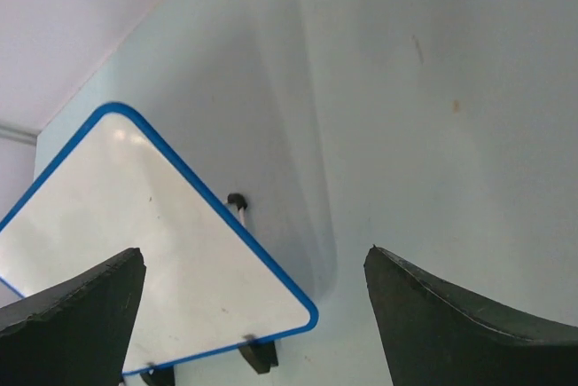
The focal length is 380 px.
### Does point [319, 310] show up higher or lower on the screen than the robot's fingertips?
lower

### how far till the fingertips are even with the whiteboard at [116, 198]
94 mm

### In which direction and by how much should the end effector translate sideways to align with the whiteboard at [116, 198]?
left: 98 mm

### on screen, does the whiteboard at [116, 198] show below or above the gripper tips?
above

